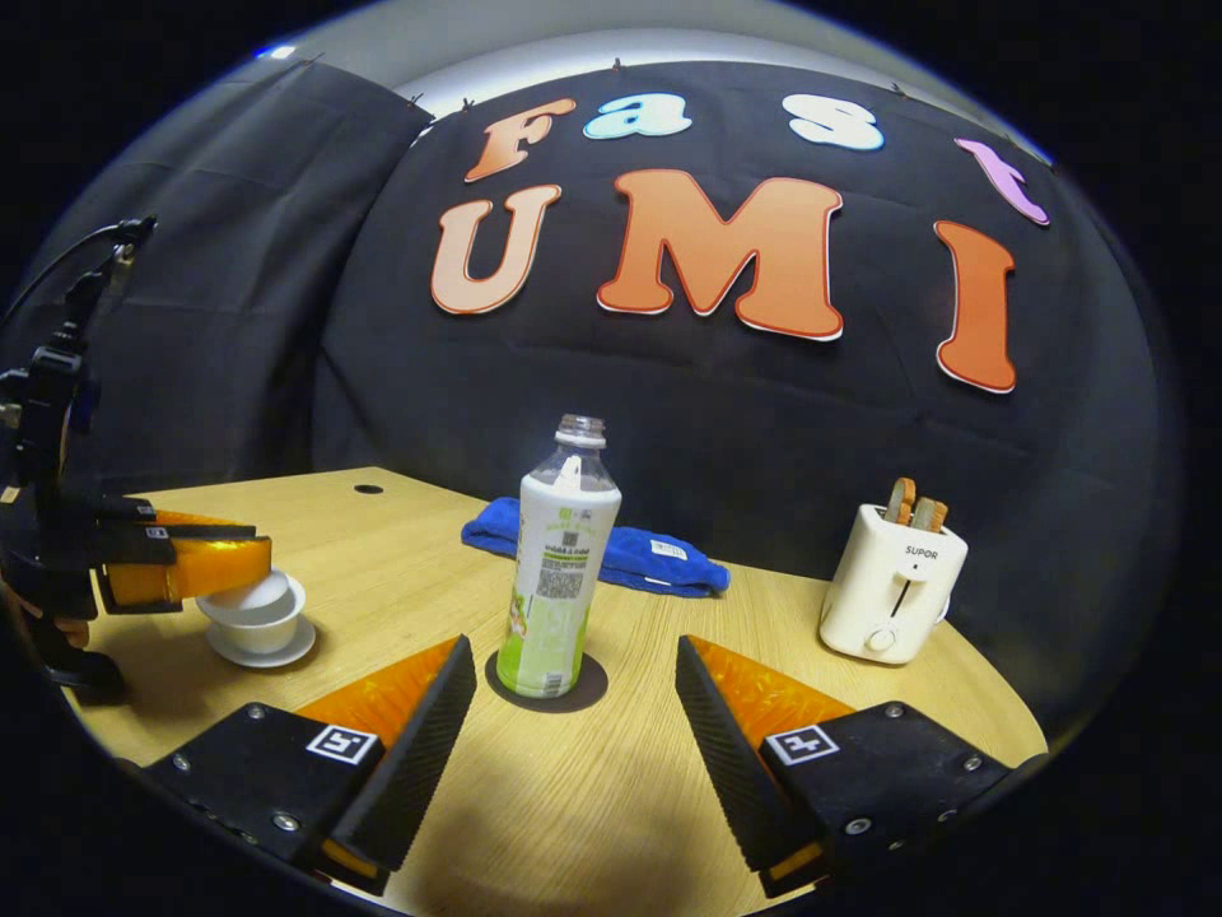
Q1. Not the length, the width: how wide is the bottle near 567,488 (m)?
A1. 0.050 meters

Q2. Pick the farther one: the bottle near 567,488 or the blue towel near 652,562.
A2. the blue towel

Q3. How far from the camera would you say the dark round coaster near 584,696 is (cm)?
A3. 27.1 centimeters

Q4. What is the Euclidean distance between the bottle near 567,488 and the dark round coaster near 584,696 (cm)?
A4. 19.4 centimeters

